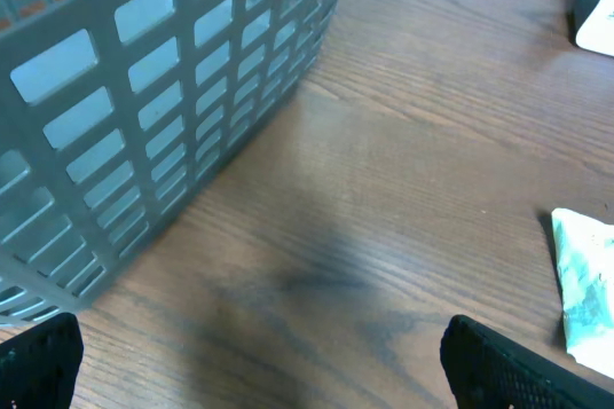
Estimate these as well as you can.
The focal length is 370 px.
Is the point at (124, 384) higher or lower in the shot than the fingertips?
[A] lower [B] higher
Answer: A
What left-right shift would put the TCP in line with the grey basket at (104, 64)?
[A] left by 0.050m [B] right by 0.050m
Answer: A
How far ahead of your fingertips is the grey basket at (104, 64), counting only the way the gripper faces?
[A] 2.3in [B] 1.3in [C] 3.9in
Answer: A
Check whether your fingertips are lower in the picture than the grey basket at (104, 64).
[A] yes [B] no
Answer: A
